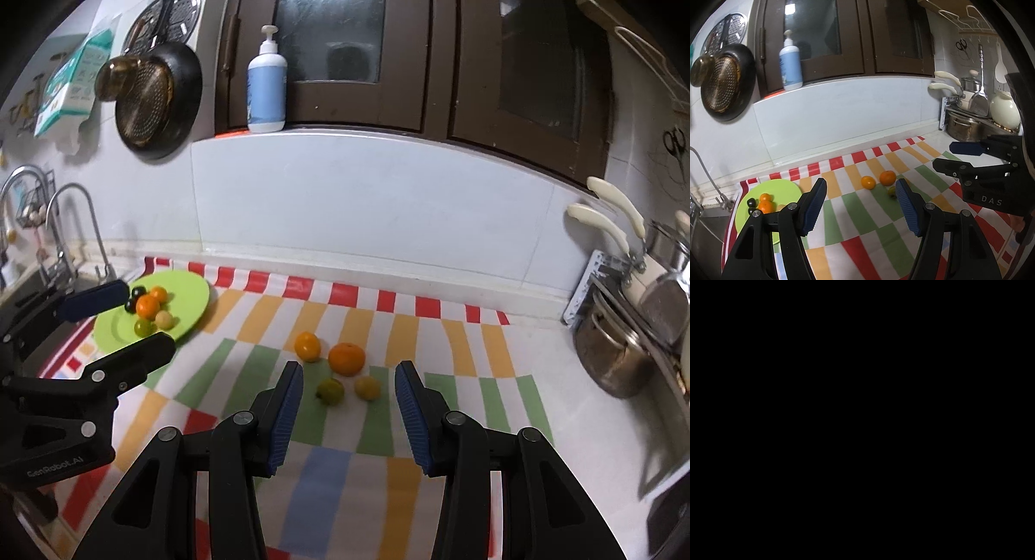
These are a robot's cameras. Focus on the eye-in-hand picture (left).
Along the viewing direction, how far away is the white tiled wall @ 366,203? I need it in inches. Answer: roughly 14.4 in
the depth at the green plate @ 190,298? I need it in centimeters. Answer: roughly 37.3 cm
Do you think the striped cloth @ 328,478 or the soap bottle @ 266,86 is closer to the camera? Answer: the striped cloth
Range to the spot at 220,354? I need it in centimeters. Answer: roughly 30.2 cm
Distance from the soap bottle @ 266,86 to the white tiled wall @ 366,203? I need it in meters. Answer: roughly 0.238 m
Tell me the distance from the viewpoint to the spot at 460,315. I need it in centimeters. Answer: roughly 39.6 cm
